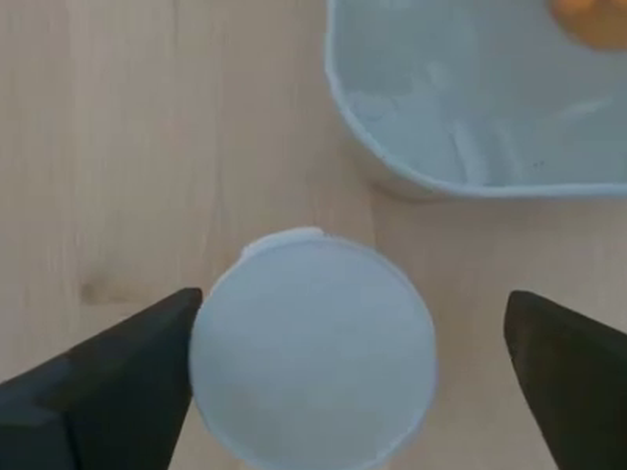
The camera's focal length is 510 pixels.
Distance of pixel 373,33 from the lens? Roughly 156 mm.
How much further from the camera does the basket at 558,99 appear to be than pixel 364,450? 67 mm farther.
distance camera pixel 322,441 Estimated at 87 mm.
